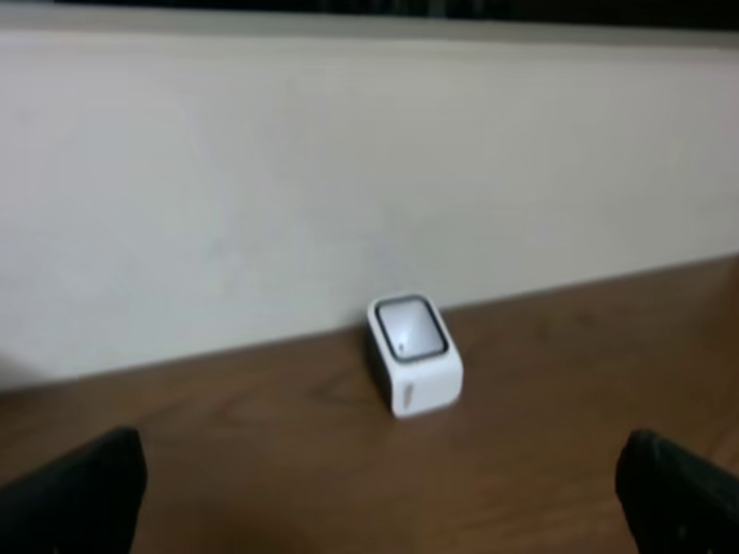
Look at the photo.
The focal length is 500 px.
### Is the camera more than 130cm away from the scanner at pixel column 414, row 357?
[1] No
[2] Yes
[1]

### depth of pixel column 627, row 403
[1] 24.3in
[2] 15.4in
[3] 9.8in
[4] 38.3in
[1]

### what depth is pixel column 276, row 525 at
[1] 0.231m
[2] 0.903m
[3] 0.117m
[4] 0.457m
[4]

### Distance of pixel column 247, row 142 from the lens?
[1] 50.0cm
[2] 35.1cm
[1]

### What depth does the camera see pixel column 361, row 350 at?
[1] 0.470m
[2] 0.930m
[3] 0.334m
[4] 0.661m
[4]

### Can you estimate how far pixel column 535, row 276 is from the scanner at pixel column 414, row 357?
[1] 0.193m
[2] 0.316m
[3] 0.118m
[2]

